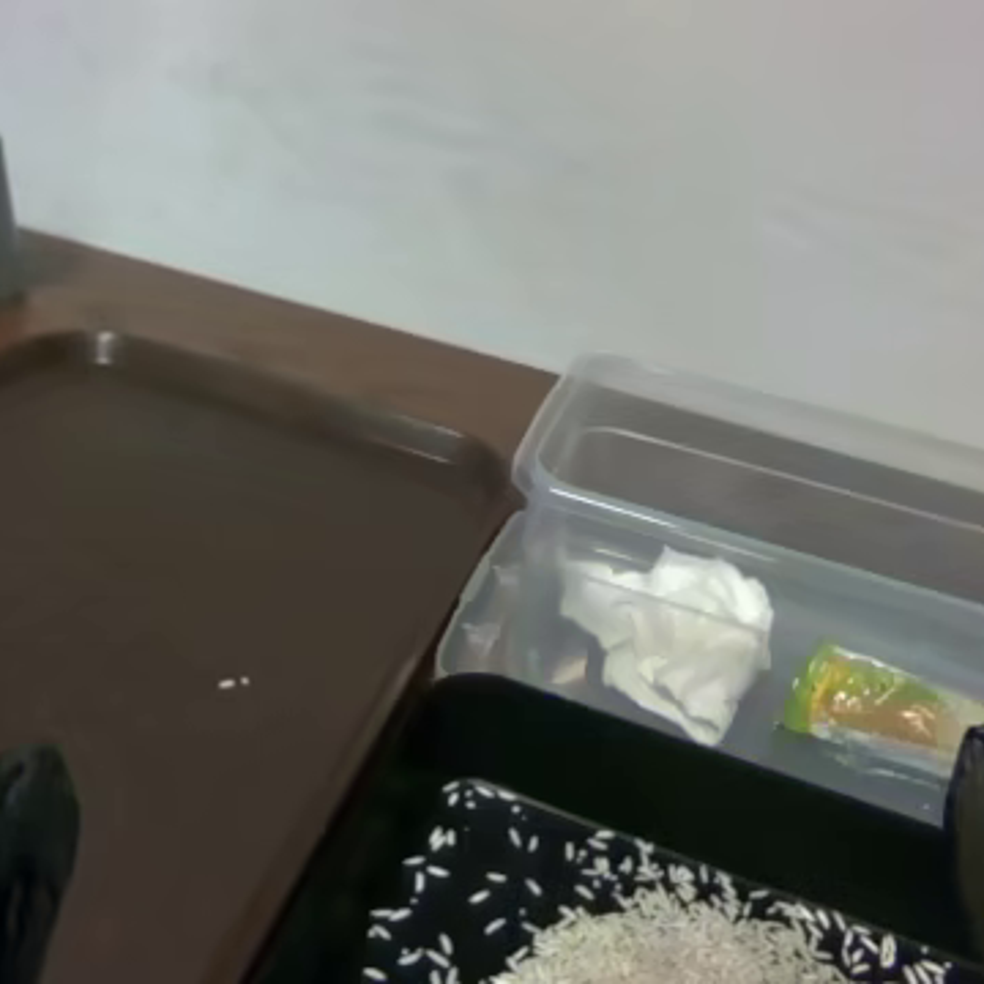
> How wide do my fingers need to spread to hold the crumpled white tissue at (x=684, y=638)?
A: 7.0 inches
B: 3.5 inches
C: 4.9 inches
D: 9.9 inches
B: 3.5 inches
